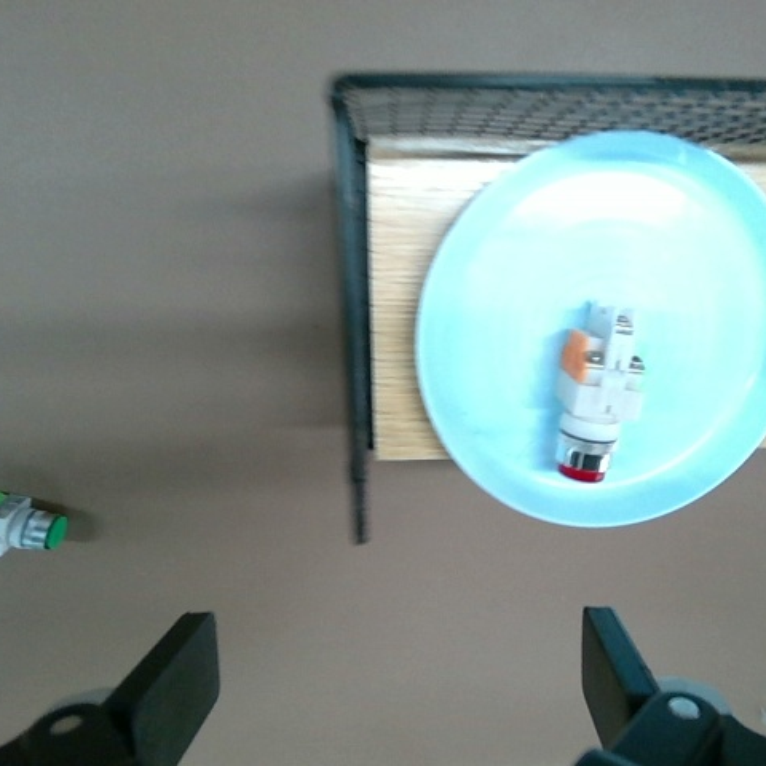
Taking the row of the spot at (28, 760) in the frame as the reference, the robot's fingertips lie above it.
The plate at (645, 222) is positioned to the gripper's right.
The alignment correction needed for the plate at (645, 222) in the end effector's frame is 0.105 m right and 0.129 m up.
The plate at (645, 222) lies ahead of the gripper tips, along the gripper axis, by 0.135 m.
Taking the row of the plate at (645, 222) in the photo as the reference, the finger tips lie below it.
